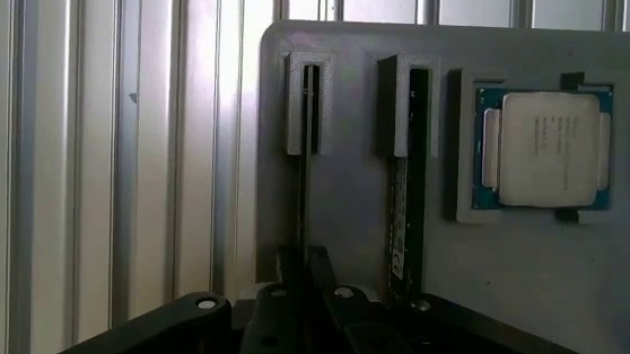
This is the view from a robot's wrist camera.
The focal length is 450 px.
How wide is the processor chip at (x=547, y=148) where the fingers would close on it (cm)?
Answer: 5 cm.
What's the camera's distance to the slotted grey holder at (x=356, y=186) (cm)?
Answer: 17 cm.
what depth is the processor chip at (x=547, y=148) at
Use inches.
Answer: 6 in.
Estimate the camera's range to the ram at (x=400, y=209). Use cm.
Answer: 16 cm.
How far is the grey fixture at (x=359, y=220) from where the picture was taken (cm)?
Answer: 17 cm.
